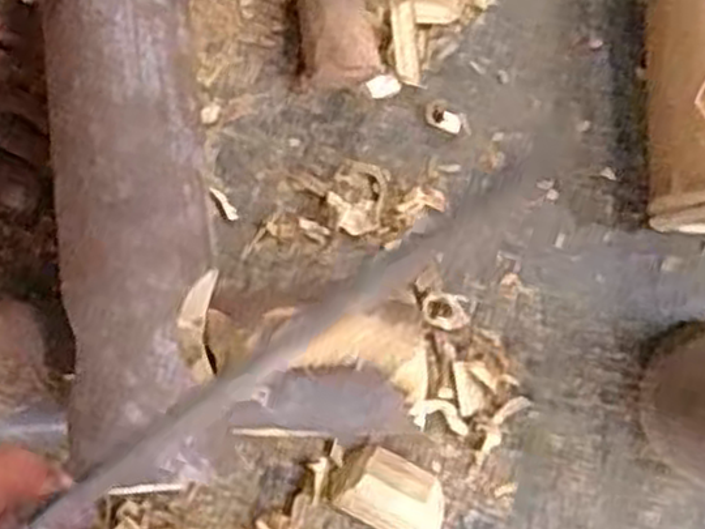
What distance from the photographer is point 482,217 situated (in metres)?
0.576

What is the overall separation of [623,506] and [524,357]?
9.8 cm

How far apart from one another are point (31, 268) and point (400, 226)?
0.704 ft

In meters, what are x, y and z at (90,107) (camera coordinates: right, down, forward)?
(-0.126, -0.075, 0.443)

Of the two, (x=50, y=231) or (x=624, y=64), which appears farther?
(x=624, y=64)

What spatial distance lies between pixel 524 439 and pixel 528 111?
19.3 cm

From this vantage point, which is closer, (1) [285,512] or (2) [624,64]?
(1) [285,512]

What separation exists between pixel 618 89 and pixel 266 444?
11.85 inches

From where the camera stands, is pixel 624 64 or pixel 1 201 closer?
pixel 1 201

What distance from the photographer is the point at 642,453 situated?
57.2 centimetres

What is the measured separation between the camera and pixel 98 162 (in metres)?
0.441

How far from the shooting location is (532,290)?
577 millimetres

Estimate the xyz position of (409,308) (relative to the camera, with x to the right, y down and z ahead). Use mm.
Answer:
(29, 23, 515)

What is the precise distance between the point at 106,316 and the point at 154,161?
77 mm

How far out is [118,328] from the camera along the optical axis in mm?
438

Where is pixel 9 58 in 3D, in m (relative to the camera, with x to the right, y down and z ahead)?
(-0.201, -0.121, 0.531)

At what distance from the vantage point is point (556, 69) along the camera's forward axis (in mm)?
589

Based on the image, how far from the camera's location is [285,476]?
544 mm

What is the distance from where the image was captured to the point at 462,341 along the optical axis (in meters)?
0.562

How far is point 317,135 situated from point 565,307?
178mm

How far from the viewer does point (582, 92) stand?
1.933 feet
